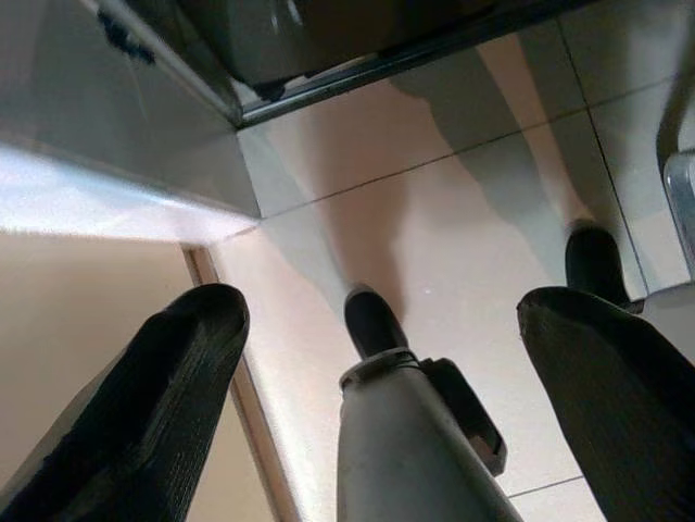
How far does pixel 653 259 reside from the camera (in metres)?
0.605

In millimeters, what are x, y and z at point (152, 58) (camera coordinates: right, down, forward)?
(-178, -182, 394)

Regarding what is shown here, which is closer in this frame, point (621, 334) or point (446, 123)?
point (621, 334)

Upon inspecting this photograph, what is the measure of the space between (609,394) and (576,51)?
0.662m

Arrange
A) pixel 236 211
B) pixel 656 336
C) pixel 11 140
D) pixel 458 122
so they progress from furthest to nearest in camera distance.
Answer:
pixel 458 122, pixel 236 211, pixel 11 140, pixel 656 336

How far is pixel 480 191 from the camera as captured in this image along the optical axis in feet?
2.023

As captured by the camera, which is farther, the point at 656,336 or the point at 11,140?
the point at 11,140

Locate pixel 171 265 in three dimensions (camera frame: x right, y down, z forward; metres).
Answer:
(-0.219, 0.005, 0.538)

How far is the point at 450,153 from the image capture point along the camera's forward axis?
2.019ft

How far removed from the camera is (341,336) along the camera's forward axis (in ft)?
2.123

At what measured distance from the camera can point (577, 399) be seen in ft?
0.271

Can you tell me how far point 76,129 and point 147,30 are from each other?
186mm

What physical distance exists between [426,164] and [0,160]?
1.671 ft

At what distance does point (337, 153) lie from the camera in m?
0.627

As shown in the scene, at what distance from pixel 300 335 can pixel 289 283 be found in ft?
0.258

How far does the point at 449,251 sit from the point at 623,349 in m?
0.565

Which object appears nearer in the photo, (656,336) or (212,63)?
(656,336)

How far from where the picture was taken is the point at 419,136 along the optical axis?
0.617 m

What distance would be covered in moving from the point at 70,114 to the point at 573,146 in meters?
0.590

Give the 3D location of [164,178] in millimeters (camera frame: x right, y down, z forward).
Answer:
(-147, -66, 349)

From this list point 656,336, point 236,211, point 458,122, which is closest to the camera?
point 656,336

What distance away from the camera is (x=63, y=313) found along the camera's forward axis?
339 millimetres

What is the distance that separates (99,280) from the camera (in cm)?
39.2
